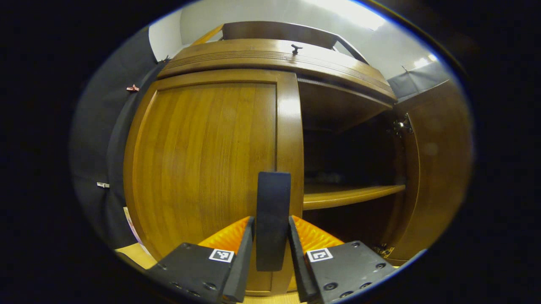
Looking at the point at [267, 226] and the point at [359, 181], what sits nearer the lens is the point at [267, 226].
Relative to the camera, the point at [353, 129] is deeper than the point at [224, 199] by 0.269 metres.
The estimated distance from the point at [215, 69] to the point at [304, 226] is 0.274 metres.
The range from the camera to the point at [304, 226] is 0.103 metres.
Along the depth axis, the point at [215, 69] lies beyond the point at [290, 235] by 0.078 metres.
